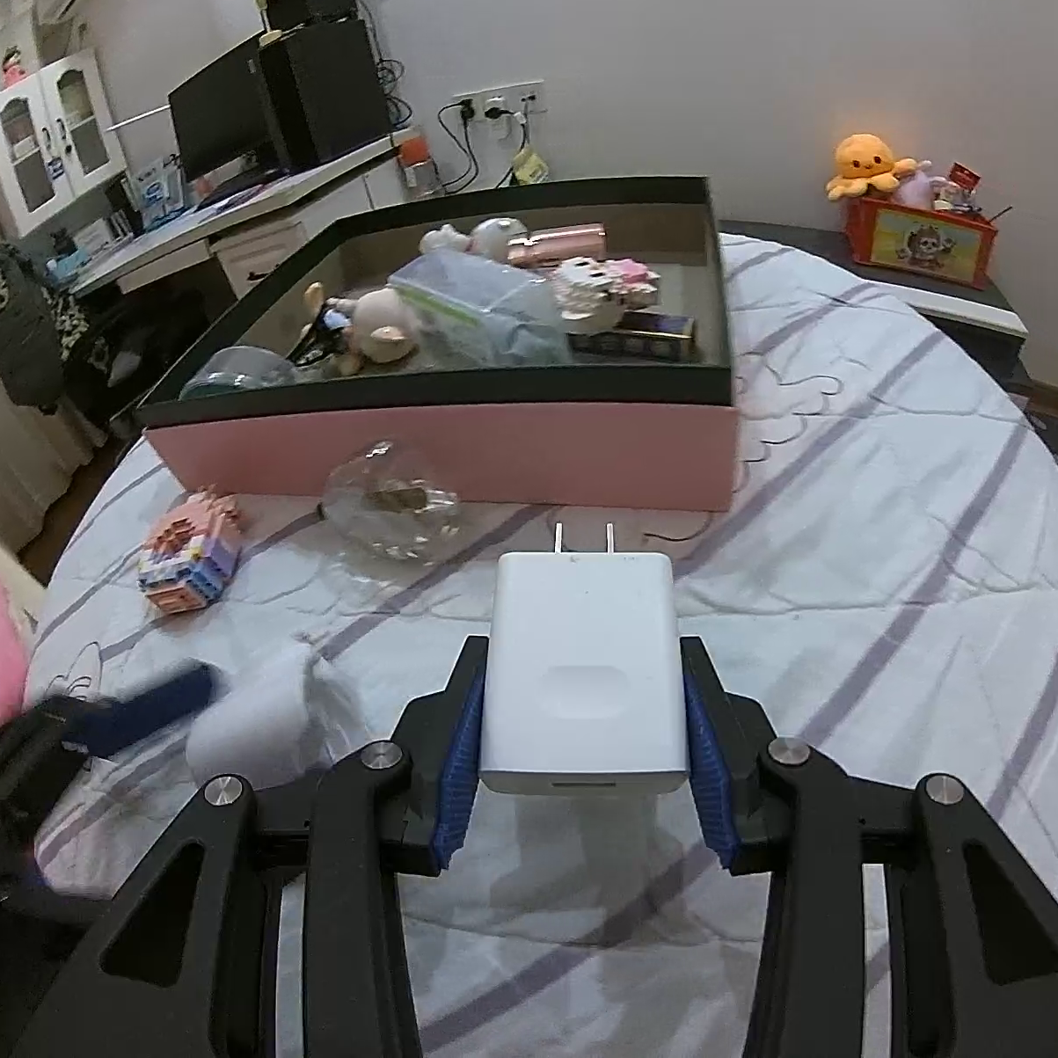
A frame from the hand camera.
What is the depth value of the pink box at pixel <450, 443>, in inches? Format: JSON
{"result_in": 7.3}
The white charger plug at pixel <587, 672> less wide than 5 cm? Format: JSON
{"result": true}
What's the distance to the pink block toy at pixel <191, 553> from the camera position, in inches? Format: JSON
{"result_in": 7.0}
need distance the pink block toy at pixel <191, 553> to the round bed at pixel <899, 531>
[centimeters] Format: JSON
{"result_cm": 27.1}
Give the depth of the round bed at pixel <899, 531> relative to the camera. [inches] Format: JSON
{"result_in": 6.7}
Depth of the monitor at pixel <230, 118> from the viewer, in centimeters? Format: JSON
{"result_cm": 99.2}
